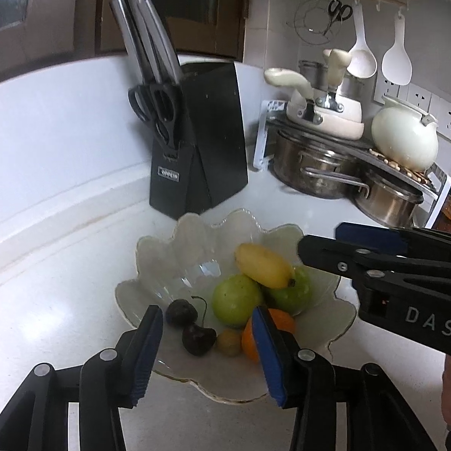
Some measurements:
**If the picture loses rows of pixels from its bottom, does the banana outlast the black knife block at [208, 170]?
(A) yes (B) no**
B

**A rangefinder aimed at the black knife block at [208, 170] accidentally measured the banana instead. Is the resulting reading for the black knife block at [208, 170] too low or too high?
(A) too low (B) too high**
A

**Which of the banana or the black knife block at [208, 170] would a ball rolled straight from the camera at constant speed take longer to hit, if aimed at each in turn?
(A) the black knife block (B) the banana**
A

